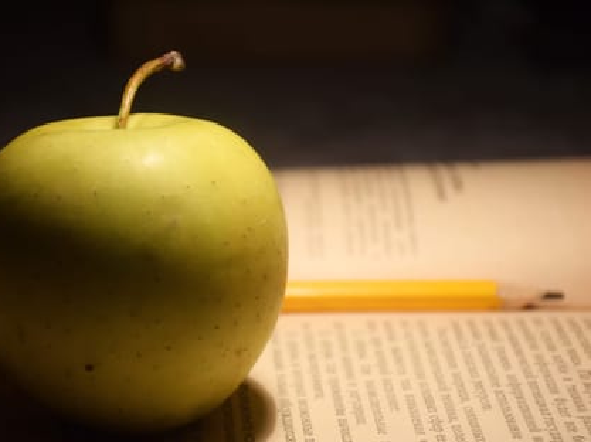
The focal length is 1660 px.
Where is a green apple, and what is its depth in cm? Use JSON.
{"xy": [128, 262], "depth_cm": 34.7}
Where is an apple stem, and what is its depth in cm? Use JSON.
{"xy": [141, 77], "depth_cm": 38.1}
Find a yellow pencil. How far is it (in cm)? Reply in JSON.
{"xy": [294, 298], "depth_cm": 44.1}
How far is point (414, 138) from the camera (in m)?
0.587
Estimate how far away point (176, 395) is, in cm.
36.3
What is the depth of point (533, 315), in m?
0.435
